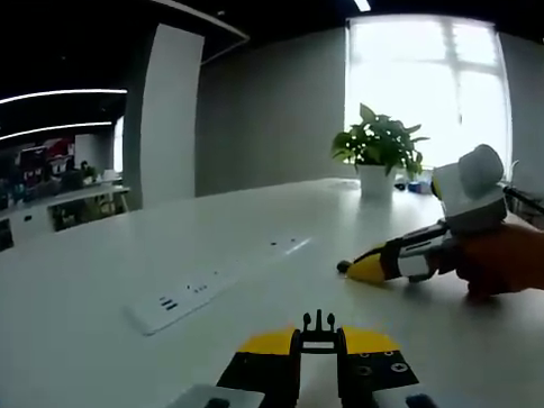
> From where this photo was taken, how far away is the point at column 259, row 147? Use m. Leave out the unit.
2.67
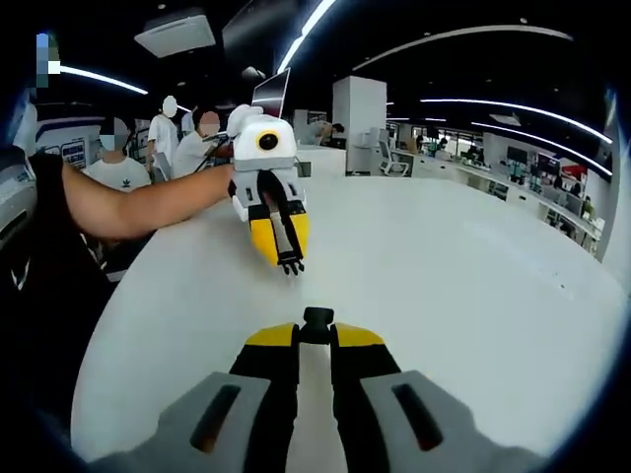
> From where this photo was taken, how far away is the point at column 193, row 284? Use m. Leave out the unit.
0.19
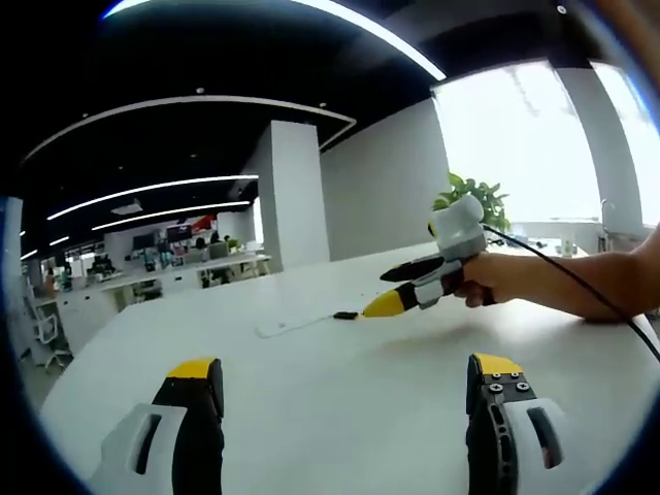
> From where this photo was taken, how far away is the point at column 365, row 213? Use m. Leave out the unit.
2.96
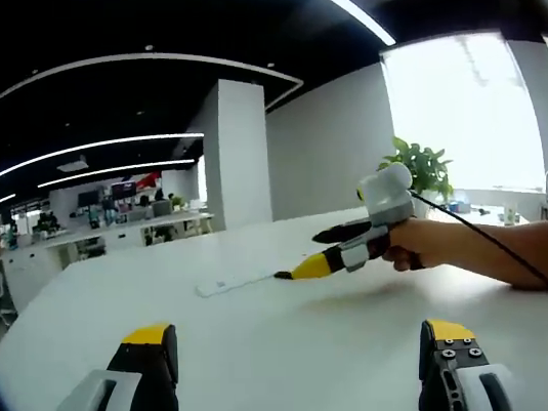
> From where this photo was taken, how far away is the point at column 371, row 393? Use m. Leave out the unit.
0.10
